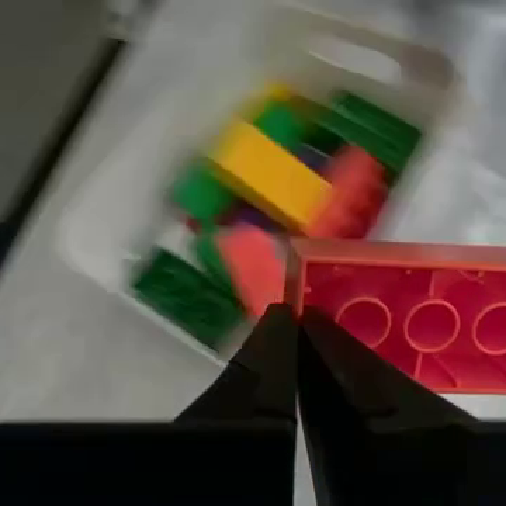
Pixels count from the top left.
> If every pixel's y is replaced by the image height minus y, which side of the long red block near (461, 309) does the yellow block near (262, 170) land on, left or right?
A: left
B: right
A: left
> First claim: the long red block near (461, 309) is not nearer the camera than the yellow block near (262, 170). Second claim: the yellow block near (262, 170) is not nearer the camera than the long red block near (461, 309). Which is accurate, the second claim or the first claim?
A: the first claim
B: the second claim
B: the second claim
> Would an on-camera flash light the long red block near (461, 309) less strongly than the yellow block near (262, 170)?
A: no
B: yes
A: no
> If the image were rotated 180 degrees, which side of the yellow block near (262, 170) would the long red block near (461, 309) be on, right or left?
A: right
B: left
B: left
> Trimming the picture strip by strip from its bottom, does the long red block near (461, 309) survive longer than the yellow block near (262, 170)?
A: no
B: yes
A: no
